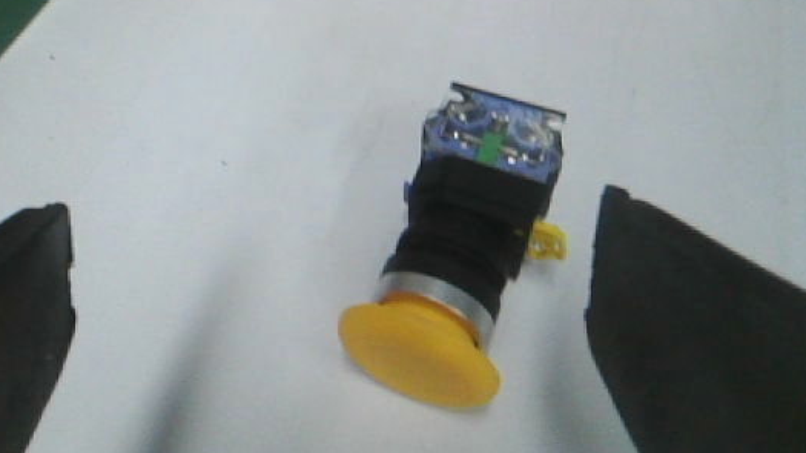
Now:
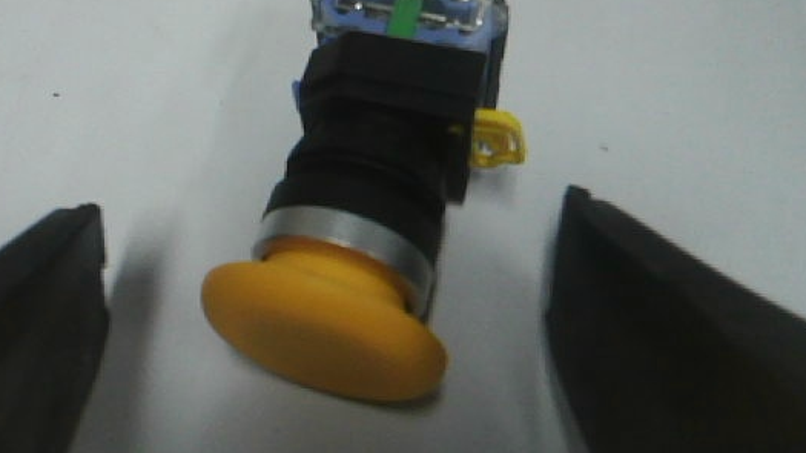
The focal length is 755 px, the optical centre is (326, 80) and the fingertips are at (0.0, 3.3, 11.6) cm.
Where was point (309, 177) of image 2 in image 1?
[416, 253]
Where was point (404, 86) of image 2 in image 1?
[485, 199]
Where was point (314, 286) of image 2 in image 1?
[415, 326]
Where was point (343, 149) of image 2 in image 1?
[440, 236]
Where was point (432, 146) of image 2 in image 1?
[501, 241]
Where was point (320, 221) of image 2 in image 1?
[423, 284]
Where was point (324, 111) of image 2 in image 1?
[428, 208]
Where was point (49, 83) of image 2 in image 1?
[218, 153]
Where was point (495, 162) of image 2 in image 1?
[543, 256]
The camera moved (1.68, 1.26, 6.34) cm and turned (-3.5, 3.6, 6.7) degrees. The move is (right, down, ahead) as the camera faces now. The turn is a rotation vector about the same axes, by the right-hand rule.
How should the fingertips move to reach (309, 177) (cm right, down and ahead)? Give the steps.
Same point in image 1: (416, 253)
Lens distortion: small
With the camera's turn undone = (416, 253) rotated by (3.5, -3.6, -6.7) degrees = (384, 196)
Parallax in x = 384 - 309 = 75 px
Pixels from centre = 384 - 326 = 58 px
Depth = (focal length · move right - pixels from centre · move ahead) / parallax = (755 · 1.68 - 58 · 6.34) / 75 = (1268.4 - 367.72) / 75 = 900.68 / 75 = 12.0 cm
Right of the camera = (x - centre x) · depth / focal length = (309 - 326) · 12.0 / 755 = -0.3 cm
Down from the camera = (y - centre y) · depth / focal length = (177 - 80) · 12.0 / 755 = 1.5 cm
Offset = (right, down, depth) - fingertips = (-0.3, 1.5, 12.0) - (0.0, 3.3, 11.6) = (-0.3, -1.8, 0.4) cm
Between the fingers? maybe
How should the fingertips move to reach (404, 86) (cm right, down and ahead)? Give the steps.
Same point in image 1: (485, 199)
Lens distortion: small
With the camera's turn undone = (485, 199) rotated by (3.5, -3.6, -6.7) degrees = (445, 135)
Parallax in y = 135 - 86 = 49 px
Pixels from centre = 135 - 80 = 55 px
Depth = (focal length · move down - pixels from centre · move ahead) / parallax = (755 · 1.26 - 55 · 6.34) / 49 = (951.3 - 348.7) / 49 = 602.6 / 49 = 12.3 cm
Right of the camera = (x - centre x) · depth / focal length = (404 - 326) · 12.3 / 755 = 1.3 cm
Down from the camera = (y - centre y) · depth / focal length = (86 - 80) · 12.3 / 755 = 0.1 cm
Offset = (right, down, depth) - fingertips = (1.3, 0.1, 12.3) - (0.0, 3.3, 11.6) = (1.3, -3.2, 0.7) cm
Between the fingers? no
